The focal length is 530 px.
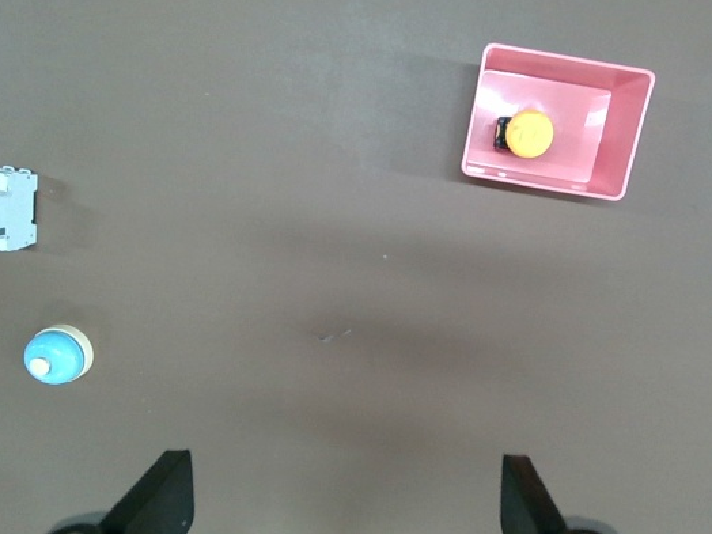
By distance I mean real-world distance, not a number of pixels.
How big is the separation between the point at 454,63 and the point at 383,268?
0.212 m

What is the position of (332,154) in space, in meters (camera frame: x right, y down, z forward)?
(-0.023, -0.112, 0.526)

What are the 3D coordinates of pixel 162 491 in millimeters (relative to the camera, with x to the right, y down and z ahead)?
(-48, 56, 131)

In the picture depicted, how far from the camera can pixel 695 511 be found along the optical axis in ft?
1.886

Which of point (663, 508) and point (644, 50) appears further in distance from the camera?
point (663, 508)

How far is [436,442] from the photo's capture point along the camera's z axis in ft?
1.918

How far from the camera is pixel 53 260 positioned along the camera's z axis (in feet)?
1.894

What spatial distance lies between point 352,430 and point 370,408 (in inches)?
1.34

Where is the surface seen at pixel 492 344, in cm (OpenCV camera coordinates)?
(14.6, 8.3, 55.4)

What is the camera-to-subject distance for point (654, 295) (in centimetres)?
52.7

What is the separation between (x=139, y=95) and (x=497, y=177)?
35.7 cm

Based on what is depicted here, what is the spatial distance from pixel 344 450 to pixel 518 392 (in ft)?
0.678

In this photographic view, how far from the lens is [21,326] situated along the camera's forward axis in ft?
1.963

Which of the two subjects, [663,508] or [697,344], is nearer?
[697,344]

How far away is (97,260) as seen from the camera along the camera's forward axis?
1.879ft

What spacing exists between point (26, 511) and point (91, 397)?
0.185 metres

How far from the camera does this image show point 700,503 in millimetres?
572

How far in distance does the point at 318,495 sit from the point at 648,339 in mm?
410

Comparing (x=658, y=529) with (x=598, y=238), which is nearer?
(x=598, y=238)

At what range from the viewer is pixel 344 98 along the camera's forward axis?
20.22 inches

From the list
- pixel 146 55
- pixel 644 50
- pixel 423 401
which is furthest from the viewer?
pixel 423 401

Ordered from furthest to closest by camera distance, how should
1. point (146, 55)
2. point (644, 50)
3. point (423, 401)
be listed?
point (423, 401)
point (146, 55)
point (644, 50)

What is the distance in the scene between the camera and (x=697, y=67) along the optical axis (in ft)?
1.566
